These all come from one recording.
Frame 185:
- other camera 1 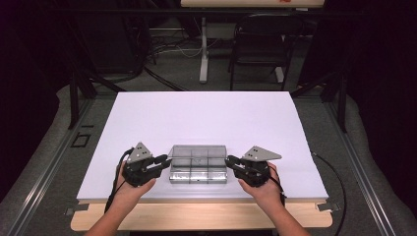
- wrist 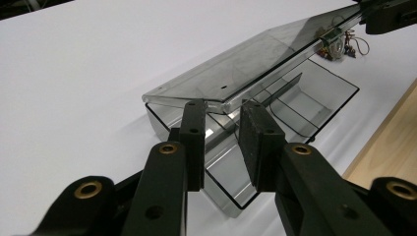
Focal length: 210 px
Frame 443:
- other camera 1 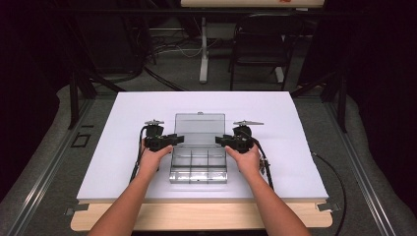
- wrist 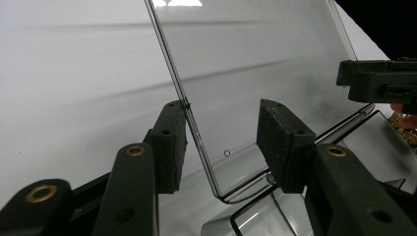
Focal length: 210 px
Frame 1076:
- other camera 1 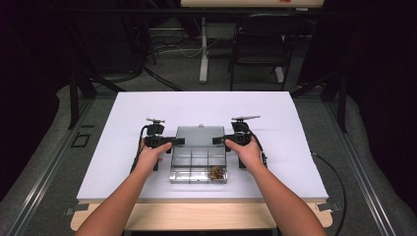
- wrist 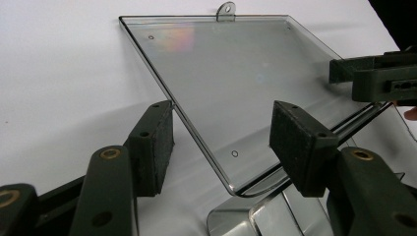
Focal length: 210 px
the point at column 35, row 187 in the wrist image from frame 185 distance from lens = 18.9cm
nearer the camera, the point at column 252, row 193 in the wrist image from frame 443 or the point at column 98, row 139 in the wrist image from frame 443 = the point at column 252, row 193 in the wrist image from frame 443
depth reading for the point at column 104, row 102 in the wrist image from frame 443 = 13.7cm
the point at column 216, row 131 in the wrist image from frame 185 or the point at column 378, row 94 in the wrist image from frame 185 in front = the point at column 216, row 131 in the wrist image from frame 185
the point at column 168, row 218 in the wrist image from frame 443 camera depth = 11.9cm
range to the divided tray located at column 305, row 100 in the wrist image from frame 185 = 26.7cm
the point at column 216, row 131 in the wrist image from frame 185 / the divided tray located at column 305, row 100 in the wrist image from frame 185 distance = 12.6cm
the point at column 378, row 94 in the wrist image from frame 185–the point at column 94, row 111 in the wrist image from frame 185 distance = 35.8cm
